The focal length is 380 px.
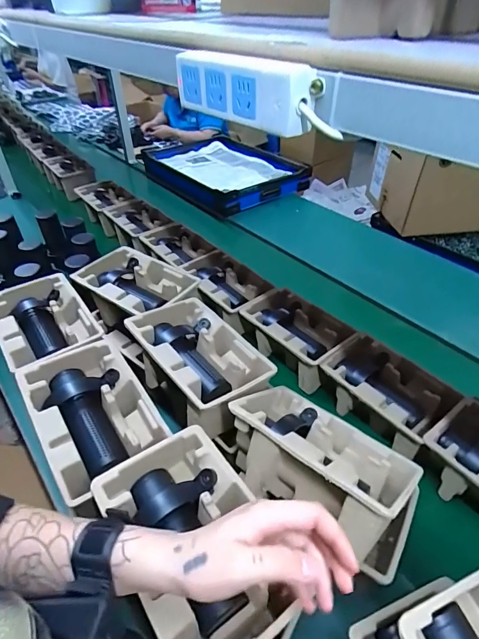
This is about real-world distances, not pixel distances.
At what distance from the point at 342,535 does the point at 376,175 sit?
168.0cm

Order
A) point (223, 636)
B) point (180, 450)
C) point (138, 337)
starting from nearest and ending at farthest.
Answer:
point (223, 636) < point (180, 450) < point (138, 337)

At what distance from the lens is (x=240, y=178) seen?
64.21 inches

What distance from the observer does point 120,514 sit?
325 millimetres

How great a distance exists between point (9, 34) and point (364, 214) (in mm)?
1837

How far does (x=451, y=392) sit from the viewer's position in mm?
681

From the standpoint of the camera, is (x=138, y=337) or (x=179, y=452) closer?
(x=179, y=452)

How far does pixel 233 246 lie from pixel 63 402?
101.4 cm

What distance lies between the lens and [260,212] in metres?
1.546

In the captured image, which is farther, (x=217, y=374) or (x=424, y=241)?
(x=424, y=241)

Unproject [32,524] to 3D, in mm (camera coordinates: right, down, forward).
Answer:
(-173, 172, 323)

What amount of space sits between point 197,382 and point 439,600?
0.346m

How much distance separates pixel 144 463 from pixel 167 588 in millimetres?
202

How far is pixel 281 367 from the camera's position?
0.866 m

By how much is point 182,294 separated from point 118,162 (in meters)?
1.607

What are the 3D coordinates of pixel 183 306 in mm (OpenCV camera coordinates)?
(-98, -23, 669)

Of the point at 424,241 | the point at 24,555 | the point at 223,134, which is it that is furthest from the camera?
the point at 223,134

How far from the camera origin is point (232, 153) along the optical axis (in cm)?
180.7

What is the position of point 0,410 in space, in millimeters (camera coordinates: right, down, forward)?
(-946, 362, 1523)

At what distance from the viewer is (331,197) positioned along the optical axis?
236.8 cm

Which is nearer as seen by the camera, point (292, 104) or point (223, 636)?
point (292, 104)

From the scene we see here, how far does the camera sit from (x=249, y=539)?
0.882 ft

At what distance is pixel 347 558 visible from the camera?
10.69 inches
